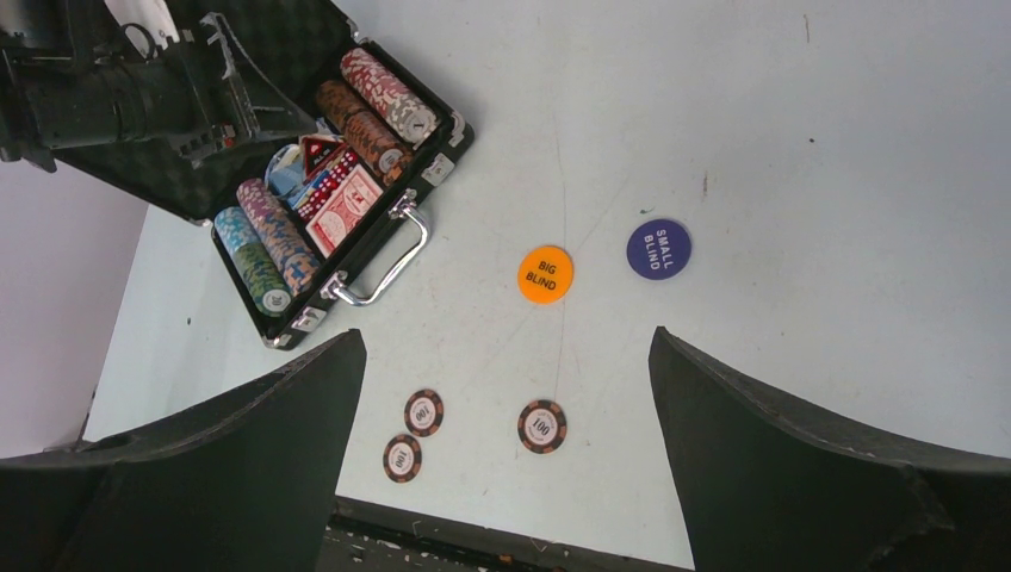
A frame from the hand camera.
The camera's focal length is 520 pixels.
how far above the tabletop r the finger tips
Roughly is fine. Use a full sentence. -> The tool tip's height over the tabletop is 25 cm.
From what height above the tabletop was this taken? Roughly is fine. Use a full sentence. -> The camera is 38 cm above the tabletop.
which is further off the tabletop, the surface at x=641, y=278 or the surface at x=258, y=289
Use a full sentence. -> The one that's higher is the surface at x=258, y=289.
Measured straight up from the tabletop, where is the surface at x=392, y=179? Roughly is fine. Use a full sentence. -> Measured up from the tabletop, the surface at x=392, y=179 is at 4 cm.
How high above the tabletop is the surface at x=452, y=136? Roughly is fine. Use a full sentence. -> Relative to the tabletop, the height of the surface at x=452, y=136 is 3 cm.
